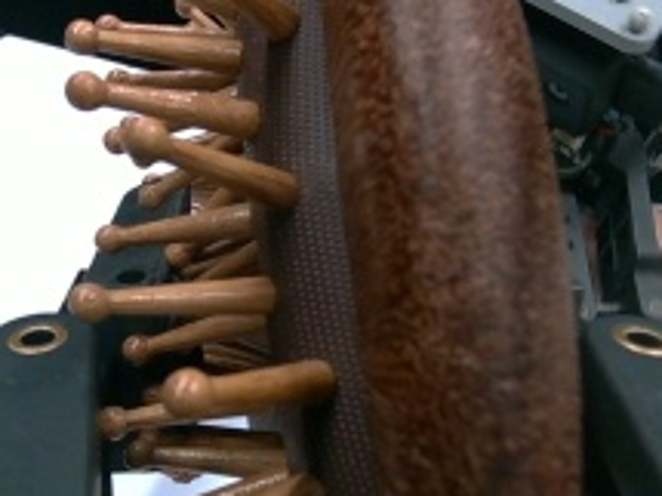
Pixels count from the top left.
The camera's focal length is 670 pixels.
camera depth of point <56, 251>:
37.2 centimetres
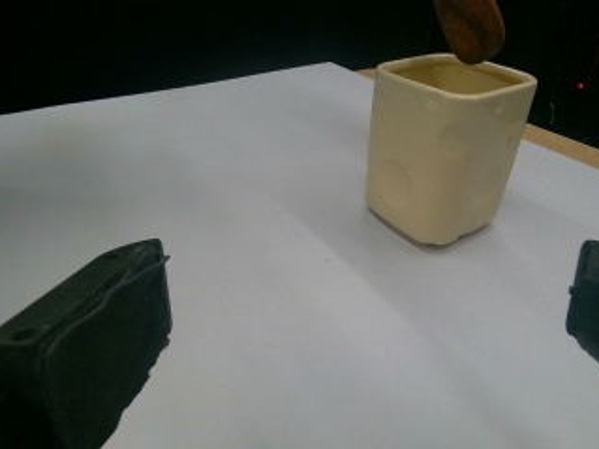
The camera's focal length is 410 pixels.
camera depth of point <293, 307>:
24.1 centimetres
